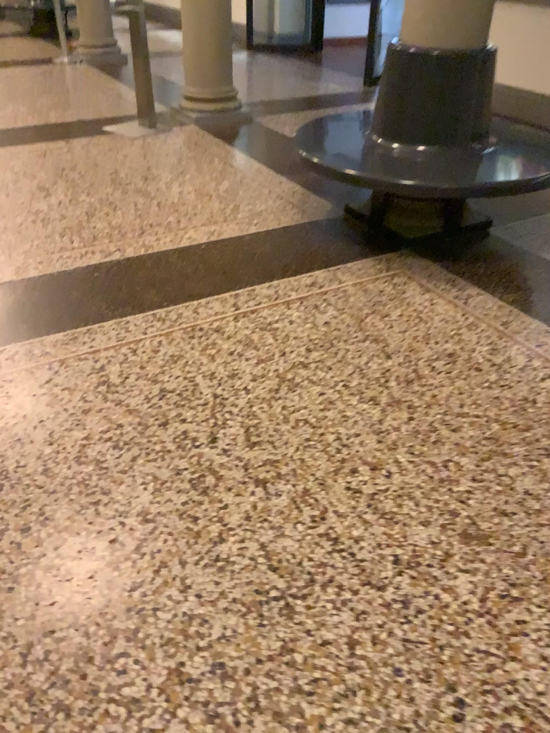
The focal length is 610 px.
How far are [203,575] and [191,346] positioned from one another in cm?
99

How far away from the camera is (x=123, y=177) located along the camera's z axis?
3779 mm

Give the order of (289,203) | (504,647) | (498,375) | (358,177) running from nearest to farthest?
(504,647) < (498,375) < (358,177) < (289,203)

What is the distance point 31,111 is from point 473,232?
12.1ft

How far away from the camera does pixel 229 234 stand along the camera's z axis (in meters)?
3.07

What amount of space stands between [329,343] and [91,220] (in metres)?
1.63

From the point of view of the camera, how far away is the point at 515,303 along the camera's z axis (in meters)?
2.56

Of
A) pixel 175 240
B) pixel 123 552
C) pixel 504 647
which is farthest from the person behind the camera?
pixel 175 240

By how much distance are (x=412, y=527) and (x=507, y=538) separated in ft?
0.78

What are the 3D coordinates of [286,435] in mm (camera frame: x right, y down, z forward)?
(39, 234, 1863)

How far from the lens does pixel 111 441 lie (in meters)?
1.82

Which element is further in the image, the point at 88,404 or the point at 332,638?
the point at 88,404

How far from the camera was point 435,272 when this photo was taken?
9.12ft

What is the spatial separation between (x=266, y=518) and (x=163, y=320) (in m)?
1.07

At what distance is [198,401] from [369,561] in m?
0.78

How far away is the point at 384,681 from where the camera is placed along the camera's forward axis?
125cm

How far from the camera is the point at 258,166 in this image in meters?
4.03

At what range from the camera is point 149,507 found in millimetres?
1618

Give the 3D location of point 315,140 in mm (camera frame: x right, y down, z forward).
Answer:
(199, -1055, 2953)

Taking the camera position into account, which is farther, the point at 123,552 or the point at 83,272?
the point at 83,272

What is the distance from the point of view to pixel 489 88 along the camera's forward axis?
282 centimetres

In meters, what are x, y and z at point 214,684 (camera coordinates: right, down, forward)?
(-0.12, 0.66, 1.24)

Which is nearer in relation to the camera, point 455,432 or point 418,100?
point 455,432
